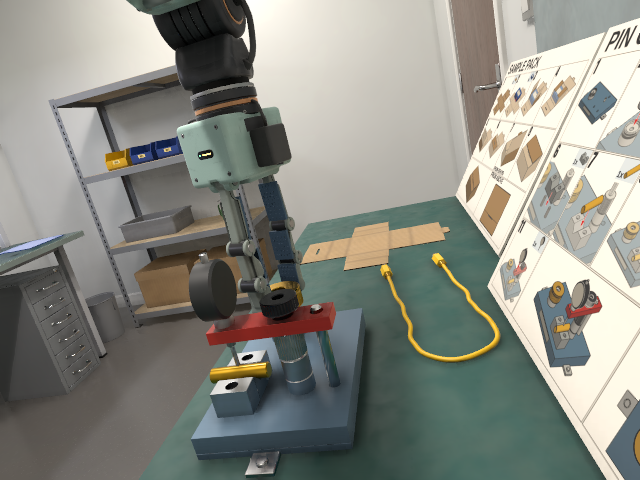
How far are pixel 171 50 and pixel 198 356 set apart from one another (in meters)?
1.92

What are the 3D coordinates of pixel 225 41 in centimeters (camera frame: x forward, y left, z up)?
(38.5, 8.4, 17.7)

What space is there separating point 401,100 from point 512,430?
100.95 inches

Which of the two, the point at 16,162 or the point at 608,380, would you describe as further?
the point at 16,162

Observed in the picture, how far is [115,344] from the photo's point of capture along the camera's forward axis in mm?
2725

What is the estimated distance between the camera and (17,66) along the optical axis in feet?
9.70

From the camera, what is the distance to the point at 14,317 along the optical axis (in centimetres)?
213.6

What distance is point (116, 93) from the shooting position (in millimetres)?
2764

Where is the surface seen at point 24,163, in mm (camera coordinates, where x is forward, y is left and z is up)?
(3171, 2165, 561)

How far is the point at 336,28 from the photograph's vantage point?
8.483 ft

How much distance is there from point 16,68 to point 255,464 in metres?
3.58

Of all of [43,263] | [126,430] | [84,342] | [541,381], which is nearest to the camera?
[541,381]

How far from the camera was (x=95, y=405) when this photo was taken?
6.785 feet

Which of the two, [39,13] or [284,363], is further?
[39,13]

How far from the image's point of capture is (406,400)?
0.37 metres

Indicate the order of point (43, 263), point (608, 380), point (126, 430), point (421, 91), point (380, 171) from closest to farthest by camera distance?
point (608, 380)
point (126, 430)
point (421, 91)
point (380, 171)
point (43, 263)

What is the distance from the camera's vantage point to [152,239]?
8.983ft

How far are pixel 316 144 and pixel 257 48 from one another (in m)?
0.69

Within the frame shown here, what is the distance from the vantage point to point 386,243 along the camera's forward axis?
0.80 metres

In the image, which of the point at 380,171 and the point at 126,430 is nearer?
the point at 126,430

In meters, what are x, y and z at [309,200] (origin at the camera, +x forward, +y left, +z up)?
(2.931, 0.071, 0.267)

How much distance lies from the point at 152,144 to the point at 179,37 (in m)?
2.50

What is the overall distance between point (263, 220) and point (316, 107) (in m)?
0.84
